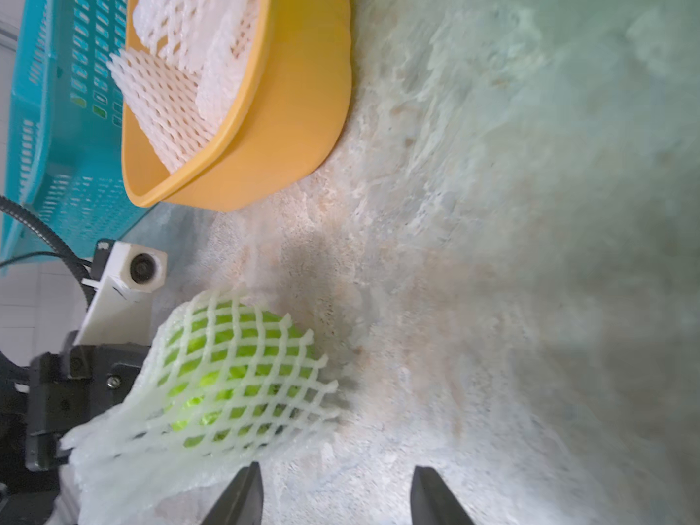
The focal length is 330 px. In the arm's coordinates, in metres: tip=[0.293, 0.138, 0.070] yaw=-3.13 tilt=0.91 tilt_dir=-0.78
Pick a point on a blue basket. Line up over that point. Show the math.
Blue basket: pixel (65, 122)
Spot straight below the gripper: (435, 437)
Offset right in the picture ≈ -0.203 m
Offset up in the picture ≈ 0.170 m
Picture right, in the arm's axes = (cos(yaw), sin(yaw)) = (cos(-3.13), sin(-3.13)) = (-1.000, -0.012)
Picture up, in the arm's axes = (-sin(yaw), cos(yaw)) = (0.012, -1.000)
Move = offset right · picture right + offset up · picture up = -0.203 · (-1.000, -0.012) + 0.170 · (0.012, -1.000) = (0.205, -0.168) m
New position = tip + move = (0.293, 0.138) + (0.205, -0.168) = (0.498, -0.030) m
Distance to move = √(0.205² + (-0.168)²) = 0.265 m
Lined up before moving (within 0.02 m)? 0.265 ≥ 0.02, so no
